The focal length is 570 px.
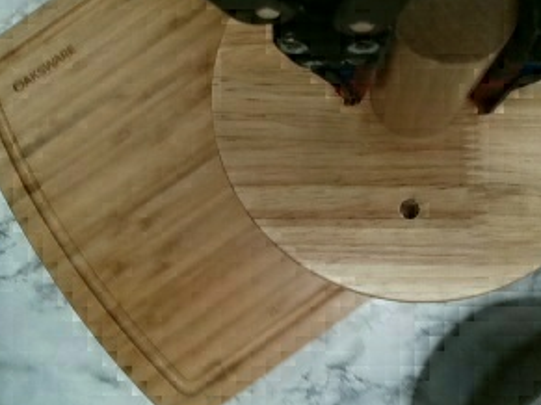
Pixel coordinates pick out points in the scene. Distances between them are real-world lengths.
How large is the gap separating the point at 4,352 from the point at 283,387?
191 mm

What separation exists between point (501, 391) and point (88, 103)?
308mm

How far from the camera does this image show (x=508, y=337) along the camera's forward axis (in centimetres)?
28.1

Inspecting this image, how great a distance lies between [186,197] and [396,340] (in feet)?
0.548

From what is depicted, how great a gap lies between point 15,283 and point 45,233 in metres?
0.046

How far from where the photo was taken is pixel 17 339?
1.327ft

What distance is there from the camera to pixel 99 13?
0.402 meters

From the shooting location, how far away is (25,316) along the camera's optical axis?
405mm

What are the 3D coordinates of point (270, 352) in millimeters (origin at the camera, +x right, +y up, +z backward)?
(0, -94, -364)

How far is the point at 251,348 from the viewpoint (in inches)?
14.40

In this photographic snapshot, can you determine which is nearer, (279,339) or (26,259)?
(279,339)

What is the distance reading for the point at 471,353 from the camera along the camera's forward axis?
0.301 metres

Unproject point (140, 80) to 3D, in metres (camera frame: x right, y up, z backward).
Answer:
(-0.087, 0.082, -0.394)

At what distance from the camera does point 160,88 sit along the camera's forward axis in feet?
1.283

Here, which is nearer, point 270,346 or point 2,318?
point 270,346

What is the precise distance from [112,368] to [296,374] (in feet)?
0.404

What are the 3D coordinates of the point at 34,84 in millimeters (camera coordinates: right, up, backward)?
(-160, 81, -404)

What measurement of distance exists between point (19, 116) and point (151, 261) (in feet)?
0.446

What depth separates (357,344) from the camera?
14.81 inches

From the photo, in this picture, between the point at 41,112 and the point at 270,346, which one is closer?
the point at 270,346

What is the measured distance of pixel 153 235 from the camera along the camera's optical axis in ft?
1.252
